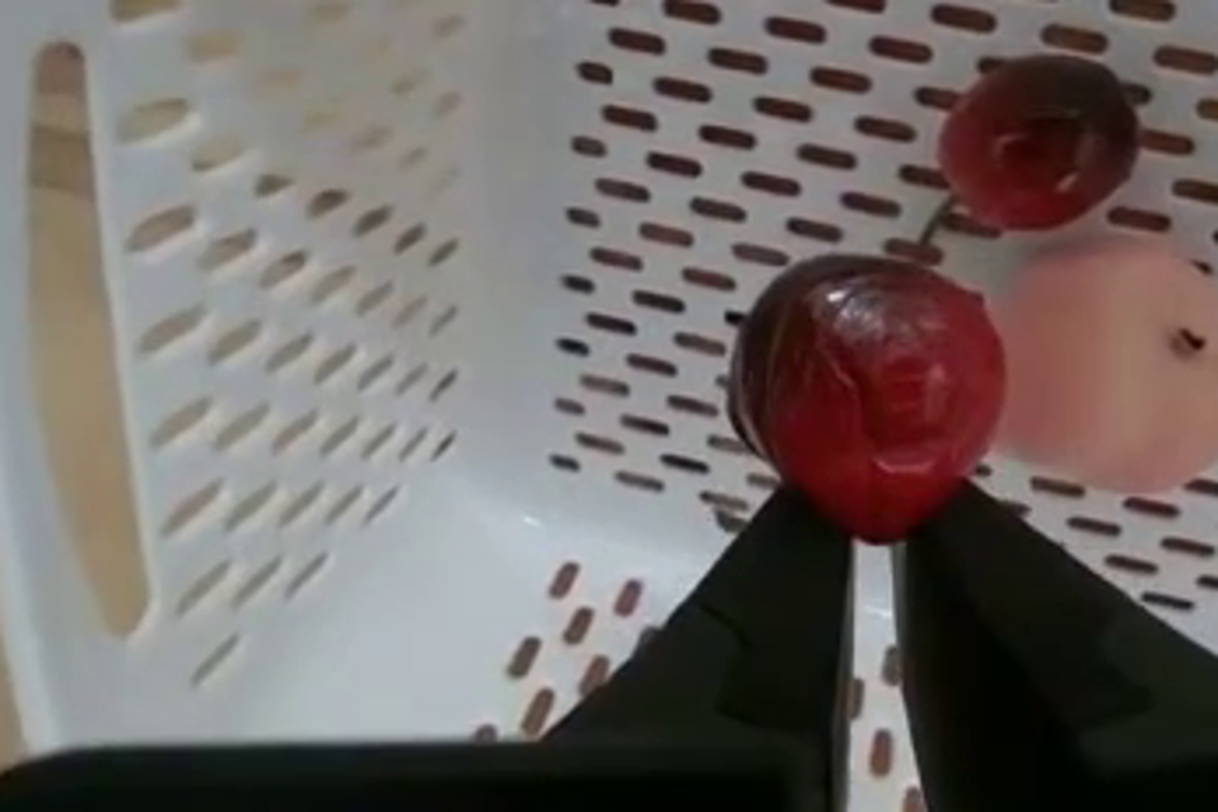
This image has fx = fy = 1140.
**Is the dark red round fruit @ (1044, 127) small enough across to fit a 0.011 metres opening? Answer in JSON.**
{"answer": false}

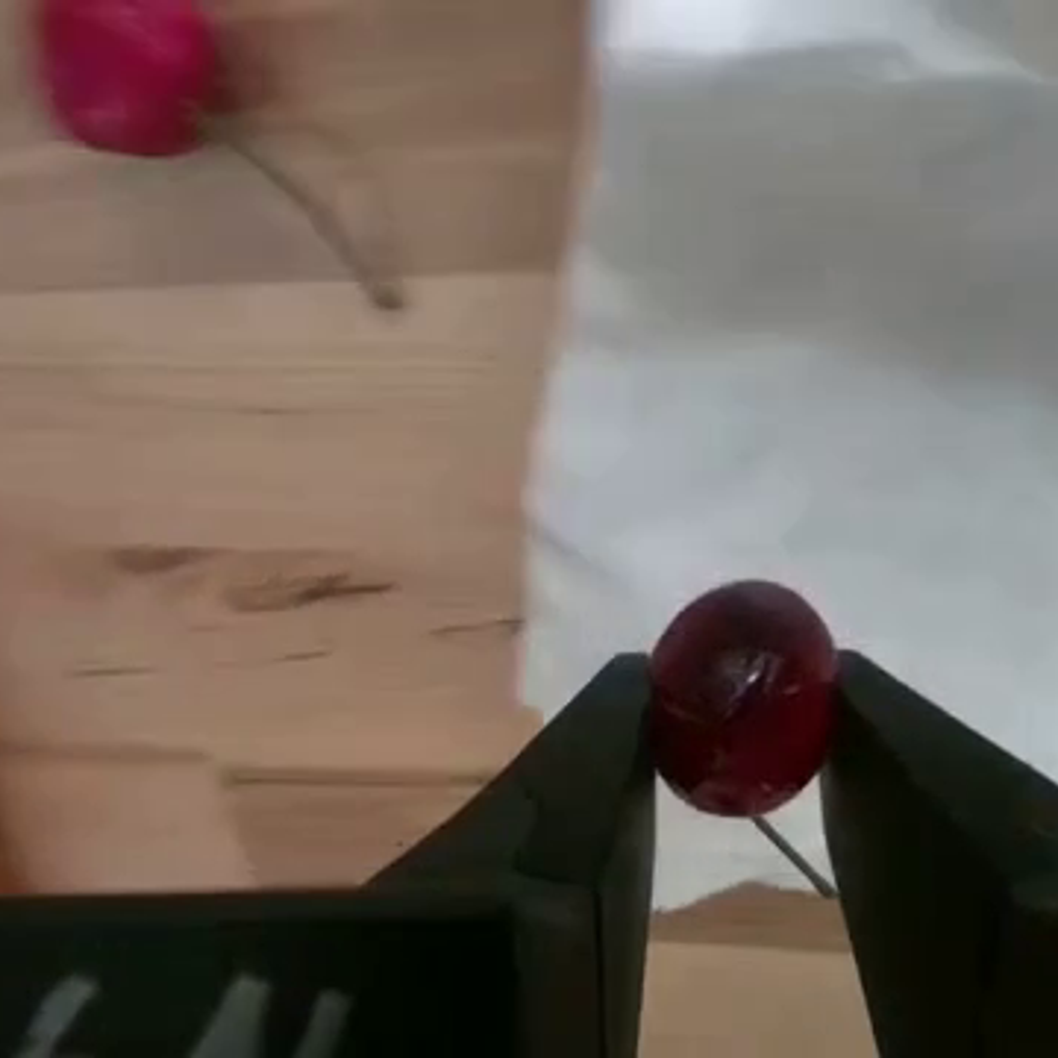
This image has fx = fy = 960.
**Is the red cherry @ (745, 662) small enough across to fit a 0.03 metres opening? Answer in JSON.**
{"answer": true}

